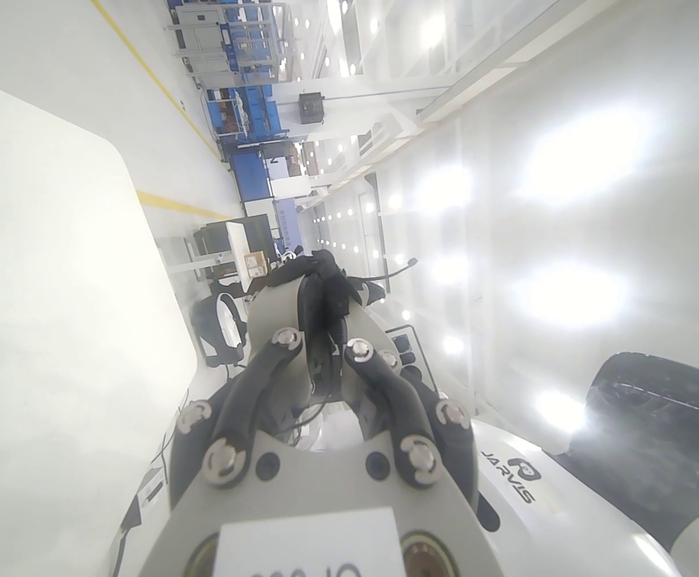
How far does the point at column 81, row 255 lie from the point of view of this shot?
38 cm
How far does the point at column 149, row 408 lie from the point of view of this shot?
46 cm
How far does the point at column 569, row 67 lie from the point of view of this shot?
301 cm
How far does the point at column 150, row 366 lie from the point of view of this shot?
49 cm
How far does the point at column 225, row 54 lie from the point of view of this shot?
406 cm
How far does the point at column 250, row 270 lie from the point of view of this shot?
238 cm
